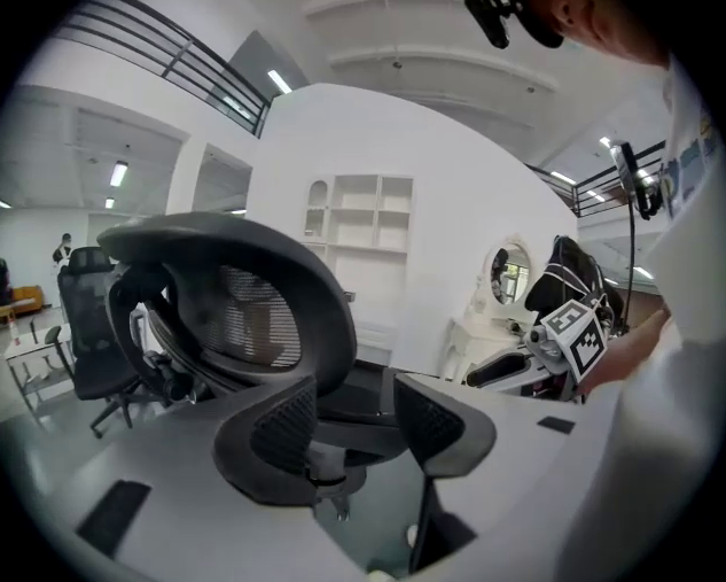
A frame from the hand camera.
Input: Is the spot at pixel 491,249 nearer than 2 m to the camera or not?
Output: yes
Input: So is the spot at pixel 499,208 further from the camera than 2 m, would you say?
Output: no
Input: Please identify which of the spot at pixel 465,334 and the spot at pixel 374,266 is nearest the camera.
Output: The closer one is the spot at pixel 465,334.
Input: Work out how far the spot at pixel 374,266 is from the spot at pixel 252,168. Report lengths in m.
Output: ~2.20 m
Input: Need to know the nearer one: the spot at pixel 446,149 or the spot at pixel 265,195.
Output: That would be the spot at pixel 446,149.
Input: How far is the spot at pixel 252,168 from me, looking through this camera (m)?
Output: 1.84 m or so.
